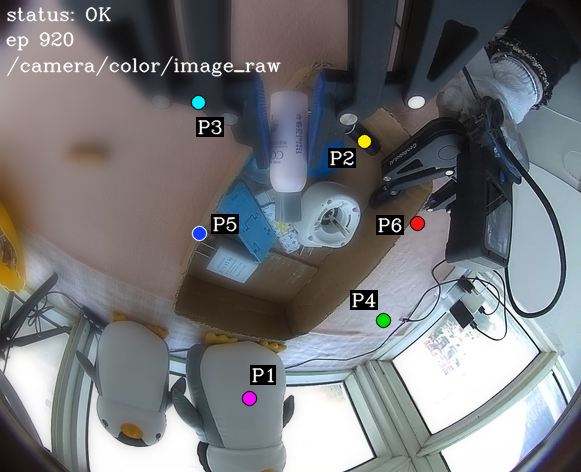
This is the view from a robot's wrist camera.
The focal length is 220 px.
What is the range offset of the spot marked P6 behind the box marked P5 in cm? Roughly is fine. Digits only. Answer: 14
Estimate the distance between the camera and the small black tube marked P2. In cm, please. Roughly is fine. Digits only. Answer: 20
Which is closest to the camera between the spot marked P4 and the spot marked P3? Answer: spot marked P3
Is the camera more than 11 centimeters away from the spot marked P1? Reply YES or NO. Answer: YES
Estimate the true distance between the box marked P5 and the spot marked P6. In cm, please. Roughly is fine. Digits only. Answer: 30
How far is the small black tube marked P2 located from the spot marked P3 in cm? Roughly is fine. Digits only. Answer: 17
